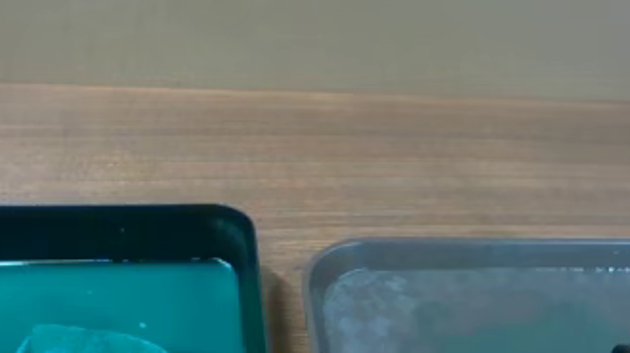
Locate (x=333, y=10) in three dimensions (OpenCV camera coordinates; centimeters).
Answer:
(1.7, -15.6, 57.9)

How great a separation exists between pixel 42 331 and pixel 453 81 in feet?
1.559

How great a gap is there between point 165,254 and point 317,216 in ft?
0.380

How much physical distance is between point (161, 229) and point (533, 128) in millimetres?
387

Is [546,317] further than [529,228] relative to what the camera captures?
No

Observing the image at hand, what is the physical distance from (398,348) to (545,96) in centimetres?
42.1

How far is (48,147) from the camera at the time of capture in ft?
1.581

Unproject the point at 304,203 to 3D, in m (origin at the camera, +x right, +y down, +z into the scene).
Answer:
(-0.008, 0.019, 0.450)

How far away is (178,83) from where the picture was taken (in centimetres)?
59.8

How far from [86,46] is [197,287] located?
315mm

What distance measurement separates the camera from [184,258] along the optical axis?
0.371 m

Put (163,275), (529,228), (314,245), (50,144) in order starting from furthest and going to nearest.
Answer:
(50,144)
(529,228)
(314,245)
(163,275)

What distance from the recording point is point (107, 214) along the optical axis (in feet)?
1.148

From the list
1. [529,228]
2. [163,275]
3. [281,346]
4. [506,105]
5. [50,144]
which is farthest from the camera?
[506,105]

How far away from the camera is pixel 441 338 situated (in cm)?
34.4

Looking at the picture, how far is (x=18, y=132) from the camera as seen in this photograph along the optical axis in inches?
19.61

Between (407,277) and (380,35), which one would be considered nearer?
(407,277)

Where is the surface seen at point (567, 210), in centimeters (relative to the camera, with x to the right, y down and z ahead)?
(19.0, 2.6, 47.3)

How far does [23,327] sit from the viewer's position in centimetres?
31.8

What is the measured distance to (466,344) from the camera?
343 mm

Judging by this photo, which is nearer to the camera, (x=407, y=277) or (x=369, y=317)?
(x=369, y=317)

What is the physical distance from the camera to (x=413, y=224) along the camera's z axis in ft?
1.439

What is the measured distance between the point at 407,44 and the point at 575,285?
300 millimetres
